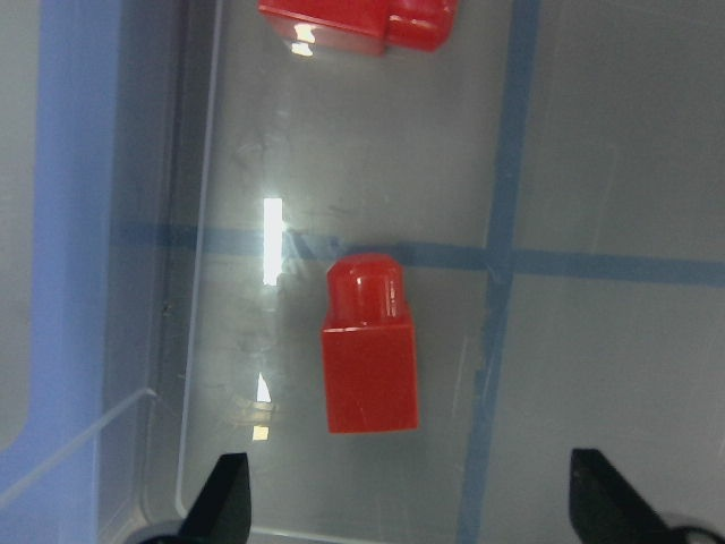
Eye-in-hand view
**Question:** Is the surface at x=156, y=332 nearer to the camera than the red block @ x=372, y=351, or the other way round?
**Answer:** The red block @ x=372, y=351

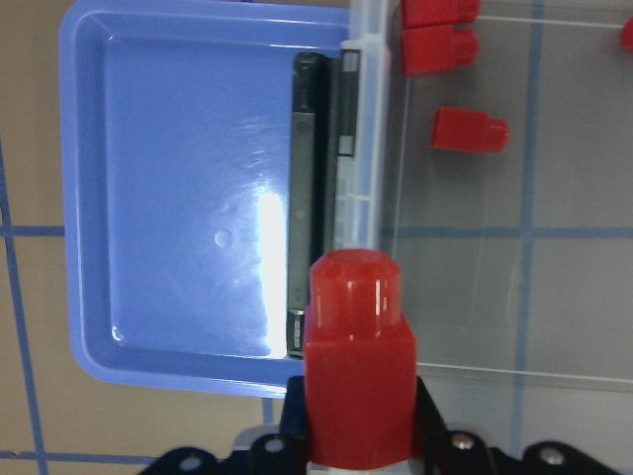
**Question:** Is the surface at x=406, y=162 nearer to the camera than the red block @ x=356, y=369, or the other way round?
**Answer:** The red block @ x=356, y=369

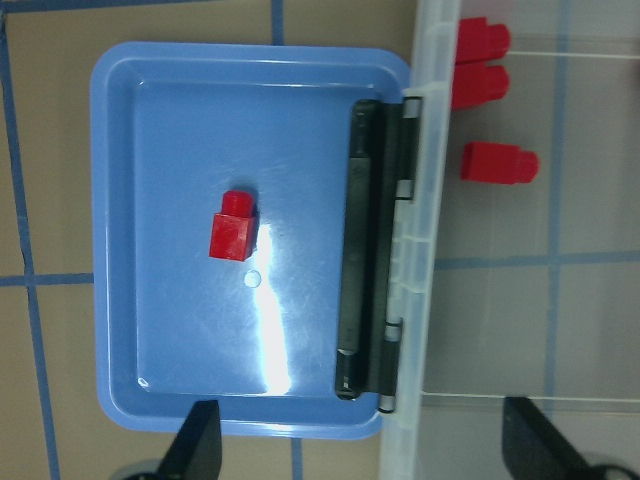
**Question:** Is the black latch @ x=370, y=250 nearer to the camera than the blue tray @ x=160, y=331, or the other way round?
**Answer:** The black latch

